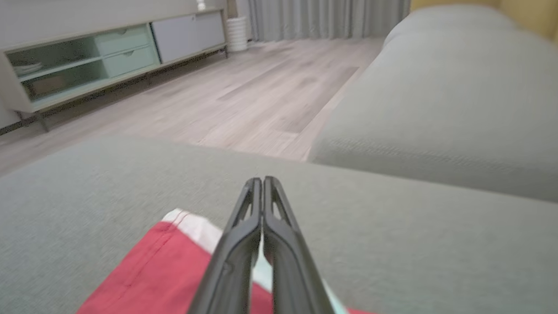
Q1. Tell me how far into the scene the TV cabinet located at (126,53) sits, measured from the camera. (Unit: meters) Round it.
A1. 1.91 meters.

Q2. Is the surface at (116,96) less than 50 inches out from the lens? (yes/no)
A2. No.

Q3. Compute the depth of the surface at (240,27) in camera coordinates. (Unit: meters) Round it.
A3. 3.07 meters.

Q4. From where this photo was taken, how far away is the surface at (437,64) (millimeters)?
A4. 674 millimeters.

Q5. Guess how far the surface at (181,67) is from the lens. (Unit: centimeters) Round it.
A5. 277 centimeters.

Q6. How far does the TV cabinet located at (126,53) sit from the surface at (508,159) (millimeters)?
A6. 2218 millimeters.

